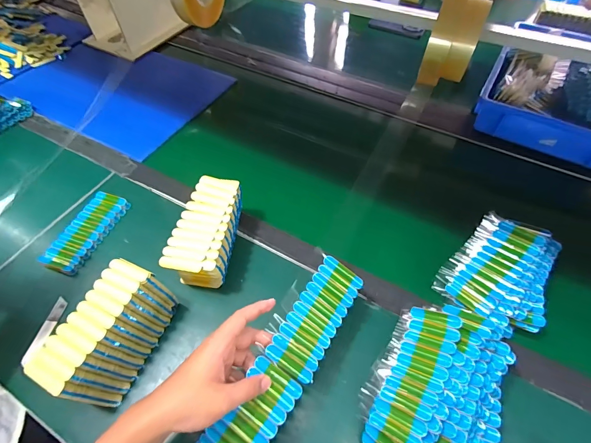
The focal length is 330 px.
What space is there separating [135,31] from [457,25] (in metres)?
0.79

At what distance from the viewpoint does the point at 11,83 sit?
0.85 meters

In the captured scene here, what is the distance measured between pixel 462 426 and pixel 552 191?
2.481 feet

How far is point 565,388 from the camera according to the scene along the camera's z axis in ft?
1.41

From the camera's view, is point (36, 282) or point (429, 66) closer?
point (36, 282)

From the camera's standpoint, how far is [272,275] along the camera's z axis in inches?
21.25

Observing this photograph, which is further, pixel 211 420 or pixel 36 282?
pixel 36 282

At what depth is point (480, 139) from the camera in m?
0.79

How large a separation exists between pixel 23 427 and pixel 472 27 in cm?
105.2

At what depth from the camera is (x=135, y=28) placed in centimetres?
87.9

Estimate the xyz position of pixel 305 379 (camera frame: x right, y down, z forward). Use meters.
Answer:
(0.011, 0.184, 0.386)

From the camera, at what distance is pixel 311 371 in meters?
0.39

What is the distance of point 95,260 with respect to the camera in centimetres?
54.9

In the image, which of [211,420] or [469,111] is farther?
[469,111]

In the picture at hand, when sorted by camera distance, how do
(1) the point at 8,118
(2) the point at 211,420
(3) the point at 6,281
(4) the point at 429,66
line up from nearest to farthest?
(2) the point at 211,420, (3) the point at 6,281, (4) the point at 429,66, (1) the point at 8,118

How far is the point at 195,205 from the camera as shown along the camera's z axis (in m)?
0.51

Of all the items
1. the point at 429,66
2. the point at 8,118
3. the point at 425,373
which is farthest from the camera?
the point at 8,118

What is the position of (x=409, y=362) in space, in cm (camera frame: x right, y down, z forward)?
(13.7, 16.9, 39.9)

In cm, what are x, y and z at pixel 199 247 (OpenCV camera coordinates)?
(-13.4, 3.7, 46.4)

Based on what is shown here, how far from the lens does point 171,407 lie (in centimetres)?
31.4

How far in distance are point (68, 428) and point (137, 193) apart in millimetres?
372

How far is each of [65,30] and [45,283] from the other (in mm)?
869

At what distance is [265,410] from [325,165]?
896 mm
